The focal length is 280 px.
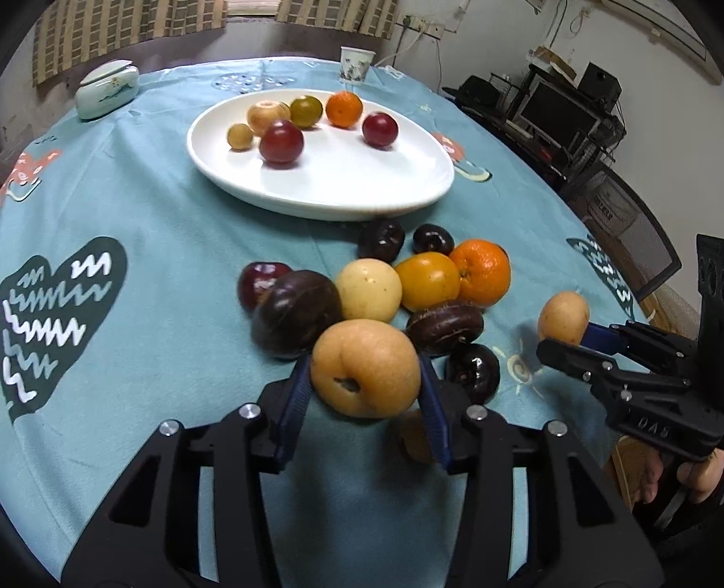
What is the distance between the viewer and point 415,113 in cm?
39.9

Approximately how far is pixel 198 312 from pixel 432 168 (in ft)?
0.800

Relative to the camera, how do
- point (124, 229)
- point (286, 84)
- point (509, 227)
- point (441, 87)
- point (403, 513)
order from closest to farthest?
1. point (403, 513)
2. point (124, 229)
3. point (509, 227)
4. point (286, 84)
5. point (441, 87)

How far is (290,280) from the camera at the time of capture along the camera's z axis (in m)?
0.116

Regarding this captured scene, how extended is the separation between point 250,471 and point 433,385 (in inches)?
2.67

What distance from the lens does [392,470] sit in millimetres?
113

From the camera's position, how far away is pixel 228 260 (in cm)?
15.6

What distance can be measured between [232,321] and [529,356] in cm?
19.8

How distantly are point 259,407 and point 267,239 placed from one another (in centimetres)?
12.4

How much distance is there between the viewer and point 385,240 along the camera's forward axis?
0.171 m

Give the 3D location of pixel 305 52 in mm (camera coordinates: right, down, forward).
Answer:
(-233, -987, 808)

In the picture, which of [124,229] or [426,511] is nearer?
[426,511]

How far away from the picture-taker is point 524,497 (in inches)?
4.33

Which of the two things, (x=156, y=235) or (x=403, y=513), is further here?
(x=156, y=235)

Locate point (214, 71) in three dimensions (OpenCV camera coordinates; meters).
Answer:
(-0.314, -0.470, 0.388)

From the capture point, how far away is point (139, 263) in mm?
137

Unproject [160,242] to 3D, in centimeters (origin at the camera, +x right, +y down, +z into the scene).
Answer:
(-13.6, -3.4, 15.0)

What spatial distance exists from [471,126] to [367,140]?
0.904 ft

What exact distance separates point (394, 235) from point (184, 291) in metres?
0.133

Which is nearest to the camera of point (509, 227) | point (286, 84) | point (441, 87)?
point (509, 227)

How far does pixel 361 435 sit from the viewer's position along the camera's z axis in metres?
0.120

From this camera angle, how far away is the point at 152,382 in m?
0.104

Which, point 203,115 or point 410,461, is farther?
point 203,115
